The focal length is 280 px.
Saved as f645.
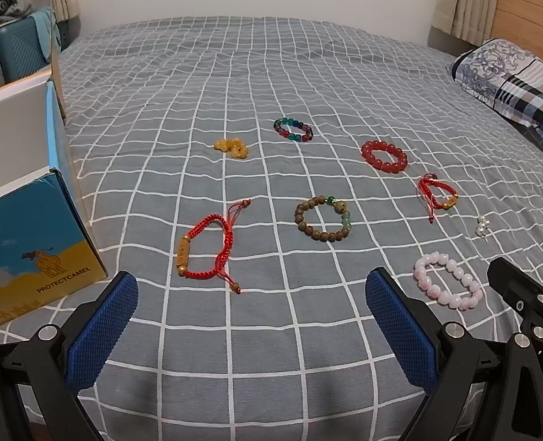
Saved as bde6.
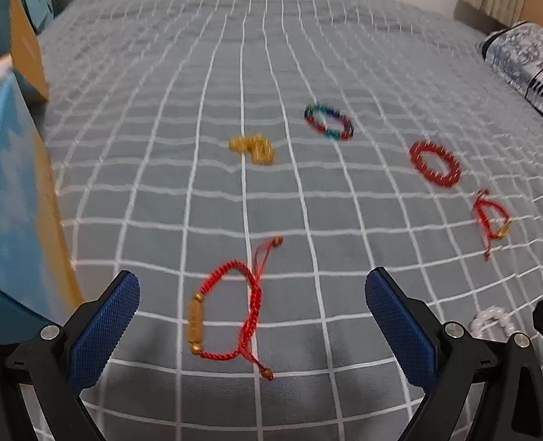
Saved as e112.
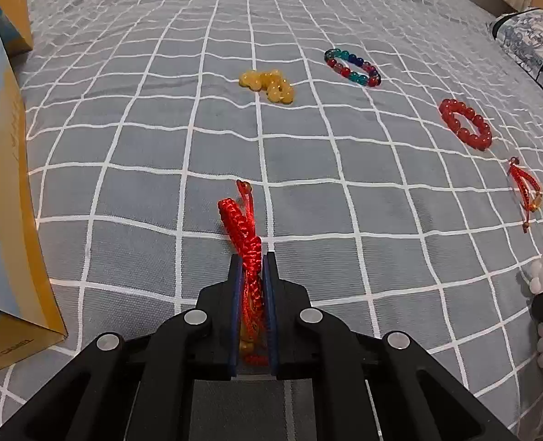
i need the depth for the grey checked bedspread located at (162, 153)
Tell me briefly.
I'd say 16.0 cm.

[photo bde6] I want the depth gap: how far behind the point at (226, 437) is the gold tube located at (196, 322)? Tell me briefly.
Depth difference is 4.5 cm.

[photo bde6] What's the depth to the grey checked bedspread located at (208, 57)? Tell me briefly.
The grey checked bedspread located at (208, 57) sits about 42.6 cm away.

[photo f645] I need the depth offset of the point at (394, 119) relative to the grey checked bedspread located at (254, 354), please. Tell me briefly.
The point at (394, 119) is 32.1 cm farther back.

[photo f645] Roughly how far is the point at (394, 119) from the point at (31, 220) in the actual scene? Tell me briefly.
Approximately 58.3 cm.

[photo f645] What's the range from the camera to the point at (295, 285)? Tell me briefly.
The point at (295, 285) sits about 23.0 cm away.

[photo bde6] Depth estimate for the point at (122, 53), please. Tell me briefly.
That's 44.4 cm.

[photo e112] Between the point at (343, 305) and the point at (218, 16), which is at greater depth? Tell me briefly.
The point at (218, 16) is further.

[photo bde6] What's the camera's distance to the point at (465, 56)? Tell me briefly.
67.2 cm from the camera.

